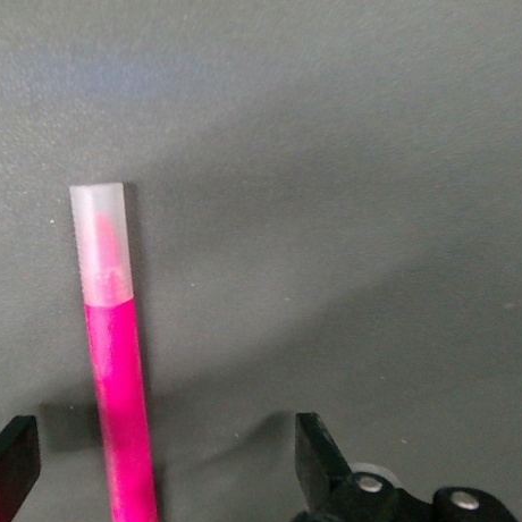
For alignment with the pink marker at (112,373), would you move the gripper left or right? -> Left, judging by the image.
